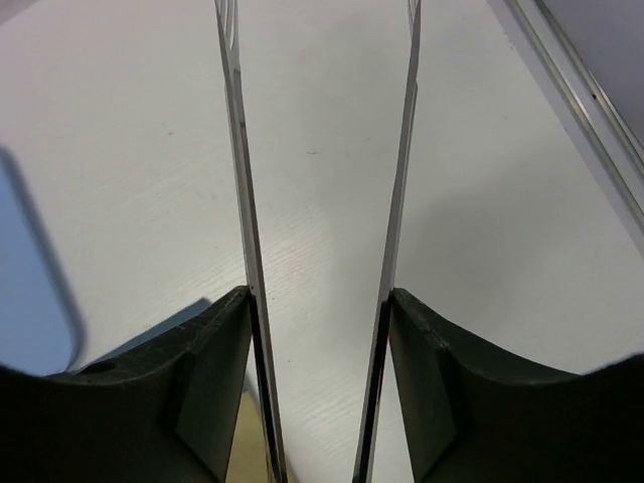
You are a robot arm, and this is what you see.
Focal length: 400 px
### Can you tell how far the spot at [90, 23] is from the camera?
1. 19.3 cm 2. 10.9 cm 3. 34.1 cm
3.

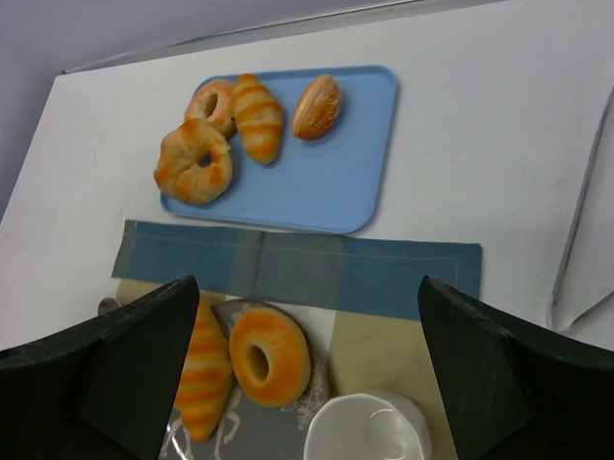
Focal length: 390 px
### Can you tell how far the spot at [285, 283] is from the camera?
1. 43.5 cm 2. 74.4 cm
1.

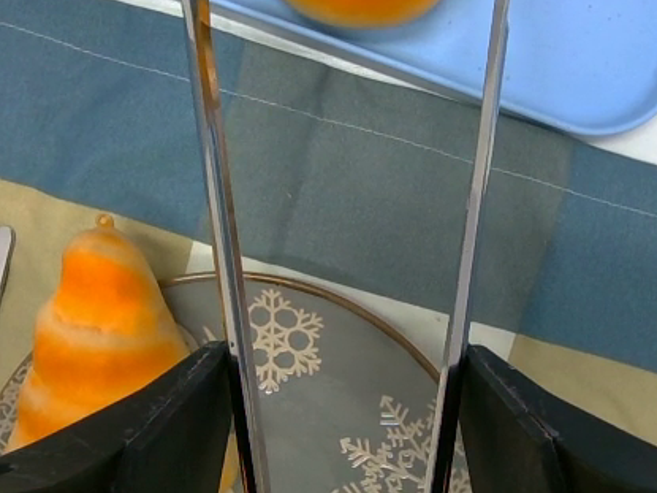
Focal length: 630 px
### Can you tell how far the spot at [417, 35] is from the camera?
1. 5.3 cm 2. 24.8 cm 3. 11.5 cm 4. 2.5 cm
2.

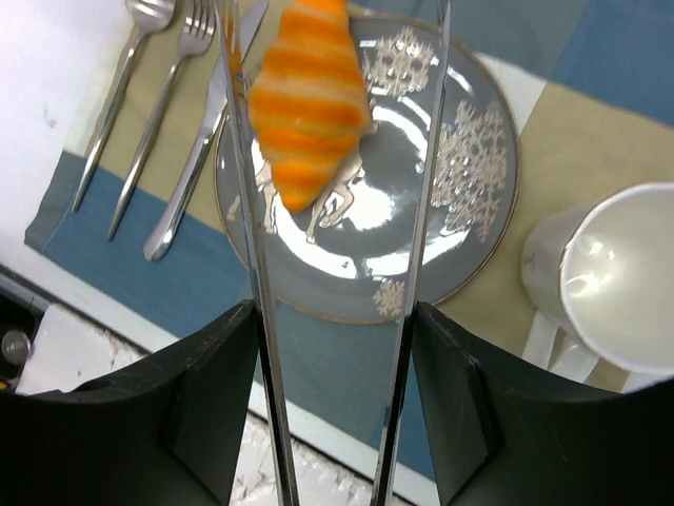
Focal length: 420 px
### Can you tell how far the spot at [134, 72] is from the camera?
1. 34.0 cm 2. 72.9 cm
1.

